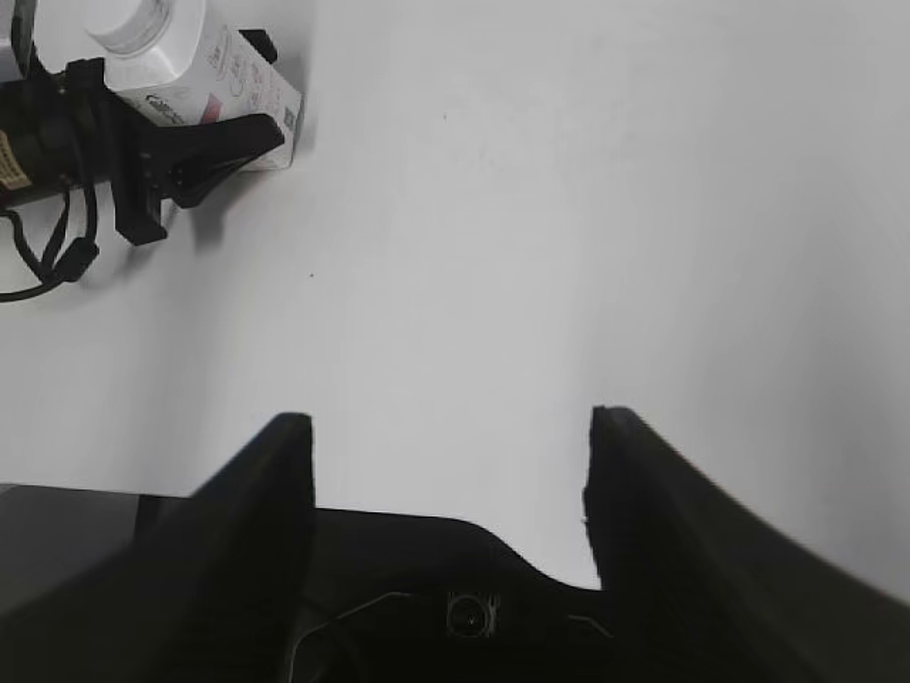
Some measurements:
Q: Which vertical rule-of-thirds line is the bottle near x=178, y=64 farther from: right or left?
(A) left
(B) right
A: B
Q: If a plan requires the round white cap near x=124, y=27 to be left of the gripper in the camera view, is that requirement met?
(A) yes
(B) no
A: A
